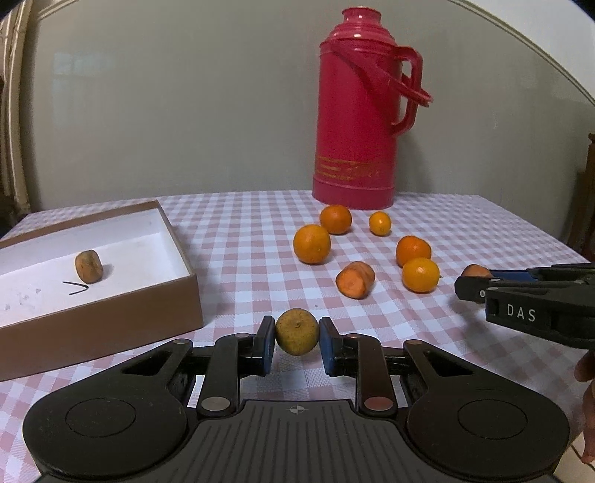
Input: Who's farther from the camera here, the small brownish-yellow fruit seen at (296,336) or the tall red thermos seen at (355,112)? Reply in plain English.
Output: The tall red thermos, it's more distant.
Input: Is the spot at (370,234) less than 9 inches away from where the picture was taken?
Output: no
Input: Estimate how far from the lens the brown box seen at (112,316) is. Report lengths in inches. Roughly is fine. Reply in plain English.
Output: Depth: 6 inches.
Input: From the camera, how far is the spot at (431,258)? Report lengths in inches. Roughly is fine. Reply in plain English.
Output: It's about 12 inches away.
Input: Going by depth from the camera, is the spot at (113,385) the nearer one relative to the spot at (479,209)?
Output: yes
